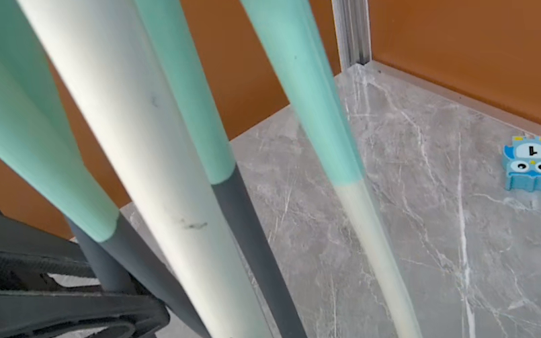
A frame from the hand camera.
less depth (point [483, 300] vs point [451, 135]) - Point [483, 300].
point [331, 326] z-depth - 42.9 cm.
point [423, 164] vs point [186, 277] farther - Point [423, 164].
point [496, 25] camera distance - 58.4 cm.
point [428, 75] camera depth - 72.3 cm.
